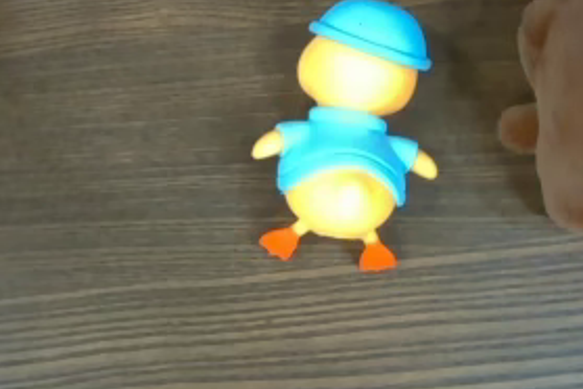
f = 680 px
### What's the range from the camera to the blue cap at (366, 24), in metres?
0.278 m from the camera.

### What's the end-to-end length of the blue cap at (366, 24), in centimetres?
Roughly 4.3 cm.

